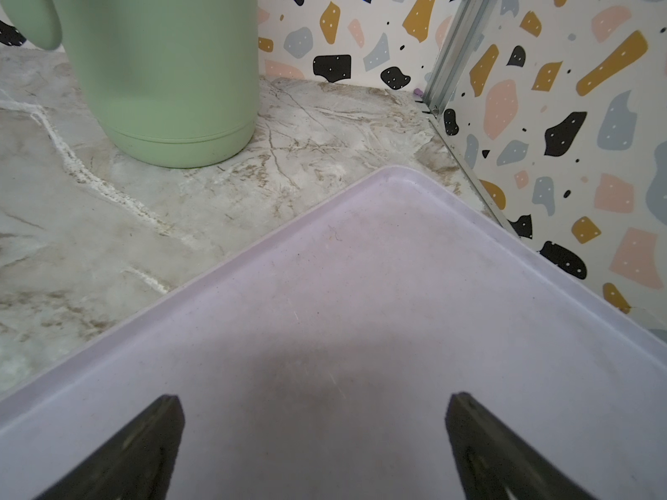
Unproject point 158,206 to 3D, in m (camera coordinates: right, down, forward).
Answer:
(-0.130, -0.030, 0.200)

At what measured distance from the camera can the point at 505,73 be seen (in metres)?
0.35

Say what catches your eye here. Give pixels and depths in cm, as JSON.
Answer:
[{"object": "lavender tray", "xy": [398, 281], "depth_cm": 20.6}, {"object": "green jug", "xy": [169, 78], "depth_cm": 17.0}]

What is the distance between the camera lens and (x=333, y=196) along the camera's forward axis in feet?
0.76

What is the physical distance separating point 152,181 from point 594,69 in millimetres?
395

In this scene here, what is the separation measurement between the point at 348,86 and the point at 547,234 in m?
0.29

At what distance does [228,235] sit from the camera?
0.649ft

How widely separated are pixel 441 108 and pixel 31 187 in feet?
1.64

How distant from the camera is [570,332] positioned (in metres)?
0.21

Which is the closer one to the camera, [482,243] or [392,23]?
[482,243]

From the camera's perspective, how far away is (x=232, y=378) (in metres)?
0.14

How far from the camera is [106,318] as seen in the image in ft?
0.48

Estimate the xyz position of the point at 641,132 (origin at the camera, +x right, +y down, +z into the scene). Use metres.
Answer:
(0.245, -0.087, 0.239)

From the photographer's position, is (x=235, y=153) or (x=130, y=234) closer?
(x=130, y=234)

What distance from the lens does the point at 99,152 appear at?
0.716 ft

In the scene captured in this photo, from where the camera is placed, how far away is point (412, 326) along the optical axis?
187 mm

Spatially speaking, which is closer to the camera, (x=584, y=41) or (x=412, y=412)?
(x=412, y=412)

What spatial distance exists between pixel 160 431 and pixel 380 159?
27.6 centimetres
